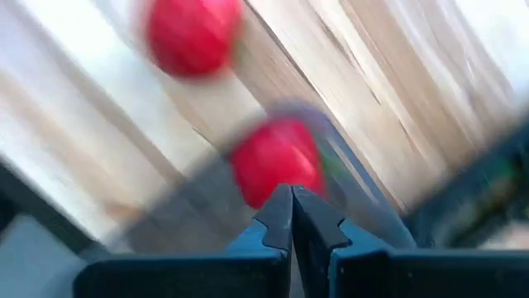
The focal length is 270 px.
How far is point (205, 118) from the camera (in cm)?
21.8
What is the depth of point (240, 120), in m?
0.221
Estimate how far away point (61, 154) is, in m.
0.212
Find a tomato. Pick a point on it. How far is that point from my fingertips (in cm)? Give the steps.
Where the fingertips would meet: pixel (295, 196), depth ≈ 10.9 cm
Tomato: pixel (275, 160), depth ≈ 16.9 cm
Forward = object depth - fingertip depth = 16.9 - 10.9 = 6.0 cm
Right of the fingertips ≈ -0.7 cm
Down from the fingertips ≈ -1.2 cm
Distance = sqrt(forward^2 + right^2 + down^2) = sqrt(6.0^2 + (-0.7)^2 + (-1.2)^2) = 6.2 cm
